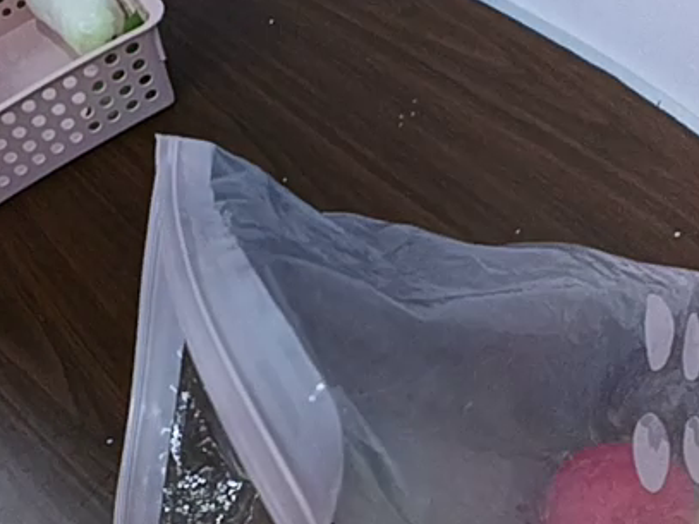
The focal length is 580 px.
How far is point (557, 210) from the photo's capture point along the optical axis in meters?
0.36

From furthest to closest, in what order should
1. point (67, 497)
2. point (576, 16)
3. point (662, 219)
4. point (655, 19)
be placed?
point (576, 16), point (655, 19), point (662, 219), point (67, 497)

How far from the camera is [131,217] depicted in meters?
0.35

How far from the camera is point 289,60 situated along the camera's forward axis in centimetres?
41.3

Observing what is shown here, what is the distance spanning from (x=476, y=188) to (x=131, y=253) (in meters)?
0.22

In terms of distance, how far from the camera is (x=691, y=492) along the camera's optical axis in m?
0.28

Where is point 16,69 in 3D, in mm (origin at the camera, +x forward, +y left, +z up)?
(414, 278, 161)

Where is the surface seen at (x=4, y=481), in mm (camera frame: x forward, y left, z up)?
(280, 198, -129)

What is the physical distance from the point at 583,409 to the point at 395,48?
285mm

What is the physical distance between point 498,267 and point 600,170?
0.11m

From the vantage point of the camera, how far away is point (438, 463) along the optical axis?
0.955ft

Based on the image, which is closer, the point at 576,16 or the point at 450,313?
the point at 450,313

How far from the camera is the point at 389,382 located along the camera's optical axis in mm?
310

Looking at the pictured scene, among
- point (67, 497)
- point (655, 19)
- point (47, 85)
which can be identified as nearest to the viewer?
point (67, 497)

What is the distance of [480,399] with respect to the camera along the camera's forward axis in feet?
1.01

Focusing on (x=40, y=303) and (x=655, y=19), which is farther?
(x=655, y=19)

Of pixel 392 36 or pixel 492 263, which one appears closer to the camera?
pixel 492 263

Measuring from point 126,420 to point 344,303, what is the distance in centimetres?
14.0

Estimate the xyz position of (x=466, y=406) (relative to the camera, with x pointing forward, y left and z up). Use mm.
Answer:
(305, -63, -78)

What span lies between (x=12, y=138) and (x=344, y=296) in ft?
0.76

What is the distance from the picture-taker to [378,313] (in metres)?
0.33

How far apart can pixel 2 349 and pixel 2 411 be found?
4.0 centimetres

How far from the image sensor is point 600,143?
1.248 ft
